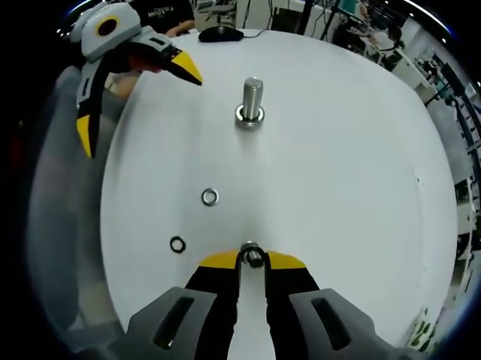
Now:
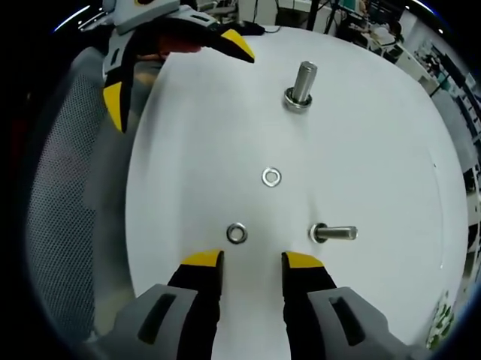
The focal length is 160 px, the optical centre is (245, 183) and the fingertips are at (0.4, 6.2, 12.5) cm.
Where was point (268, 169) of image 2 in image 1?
[208, 190]
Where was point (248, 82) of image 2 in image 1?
[207, 97]
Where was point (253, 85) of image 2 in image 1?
[211, 101]
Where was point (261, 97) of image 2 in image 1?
[215, 114]
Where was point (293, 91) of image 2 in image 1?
[243, 108]
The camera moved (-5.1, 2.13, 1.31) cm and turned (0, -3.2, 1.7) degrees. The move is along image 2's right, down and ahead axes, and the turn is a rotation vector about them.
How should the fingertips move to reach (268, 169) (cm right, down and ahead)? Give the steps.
Match in image 1: (208, 190)
Lens distortion: small
Without the rotation = (208, 190) rotated by (0, 3.2, -1.7) degrees = (218, 191)
Parallax in x = 218 - 268 = -50 px
Pixels from centre = 218 - 245 = -27 px
Depth = (focal length · move right - pixels from centre · move ahead) / parallax = (160 · (-5.1) - (-27) · 1.31) / (-50) = (-816 - (-35.37)) / (-50) = -780.63 / (-50) = 15.6 cm
Right of the camera = (x - centre x) · depth / focal length = (268 - 245) · 15.6 / 160 = 2.2 cm
Down from the camera = (y - centre y) · depth / focal length = (169 - 183) · 15.6 / 160 = -1.4 cm
From the fingertips = (right, down, depth) - fingertips = (2.2, -1.4, 15.6) - (0.4, 6.2, 12.5) = (1.8, -7.6, 3.1) cm
Would closing now pinch that exact spot? no
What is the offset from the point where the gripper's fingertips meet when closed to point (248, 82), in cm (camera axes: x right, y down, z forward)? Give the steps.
Match in image 1: (207, 97)
Lens distortion: too large to triangulate
Depth ≈ 19.5 cm
Right of the camera ≈ 0.4 cm
Down from the camera ≈ -14.6 cm
From the fingertips = (right, down, depth) - fingertips = (0.4, -14.6, 19.5) - (0.4, 6.2, 12.5) = (0.0, -20.8, 7.0) cm
Would closing now pinch that exact spot? no
